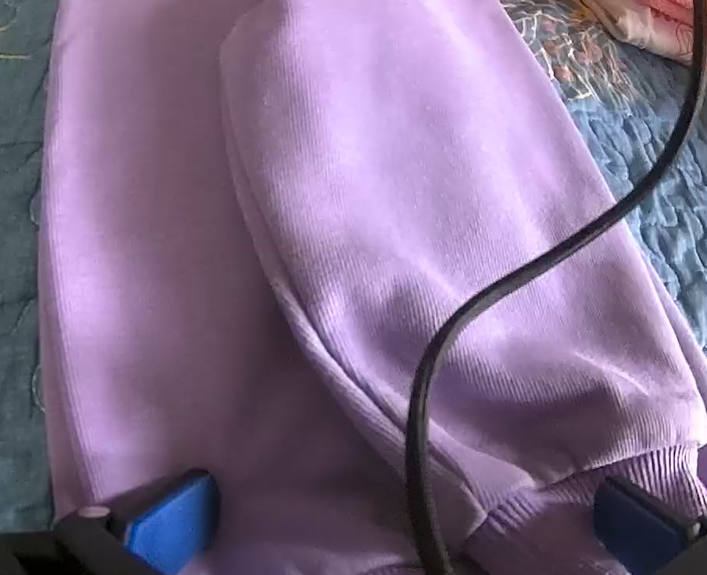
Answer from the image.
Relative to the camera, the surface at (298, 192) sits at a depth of 15 centimeters.
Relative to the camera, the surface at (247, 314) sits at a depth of 15 centimeters.
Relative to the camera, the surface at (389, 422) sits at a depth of 13 centimeters.
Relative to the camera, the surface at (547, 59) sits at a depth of 31 centimeters.
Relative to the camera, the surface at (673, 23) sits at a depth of 34 centimeters.
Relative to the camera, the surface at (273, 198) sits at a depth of 15 centimeters.
